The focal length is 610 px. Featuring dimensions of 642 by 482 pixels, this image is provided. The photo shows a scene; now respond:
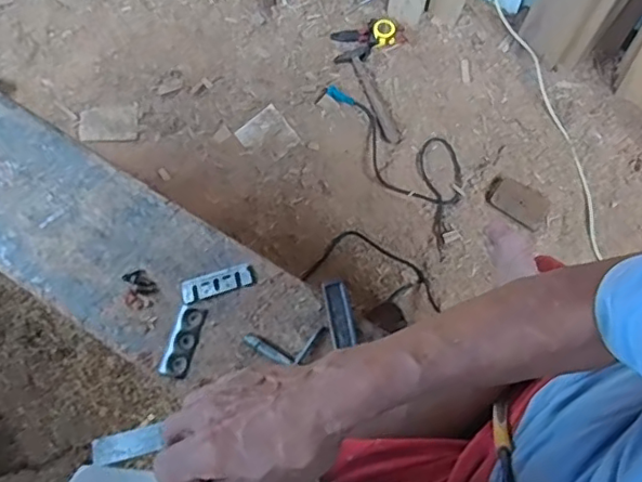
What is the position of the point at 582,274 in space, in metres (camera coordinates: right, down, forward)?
(0.187, 0.024, 0.416)

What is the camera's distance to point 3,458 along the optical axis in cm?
119.4

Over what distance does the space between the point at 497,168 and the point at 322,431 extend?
108.0 cm

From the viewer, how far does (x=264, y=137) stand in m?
1.52

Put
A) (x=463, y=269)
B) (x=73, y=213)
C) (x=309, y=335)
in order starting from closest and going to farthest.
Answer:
(x=309, y=335)
(x=73, y=213)
(x=463, y=269)

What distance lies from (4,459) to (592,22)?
1509mm

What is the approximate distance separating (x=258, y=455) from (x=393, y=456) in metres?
0.19

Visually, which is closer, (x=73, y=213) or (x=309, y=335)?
(x=309, y=335)

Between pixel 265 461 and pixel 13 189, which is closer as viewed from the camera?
pixel 265 461

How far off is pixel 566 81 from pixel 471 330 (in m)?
1.21

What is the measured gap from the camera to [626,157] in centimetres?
133.8

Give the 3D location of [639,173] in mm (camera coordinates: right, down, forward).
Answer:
(742, -154, 1318)

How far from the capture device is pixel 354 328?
706 millimetres

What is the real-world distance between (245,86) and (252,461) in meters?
1.26

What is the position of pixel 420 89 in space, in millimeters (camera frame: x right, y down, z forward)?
(250, -377, 1454)

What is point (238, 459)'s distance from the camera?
42.5 cm

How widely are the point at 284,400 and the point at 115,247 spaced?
44.2 centimetres

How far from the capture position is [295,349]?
71.5cm

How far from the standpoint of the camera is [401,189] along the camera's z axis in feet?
4.63

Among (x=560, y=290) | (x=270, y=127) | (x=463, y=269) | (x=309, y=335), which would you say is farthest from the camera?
(x=270, y=127)

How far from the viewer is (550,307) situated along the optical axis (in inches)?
16.02

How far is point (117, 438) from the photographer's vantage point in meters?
0.73

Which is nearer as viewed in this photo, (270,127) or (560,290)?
(560,290)
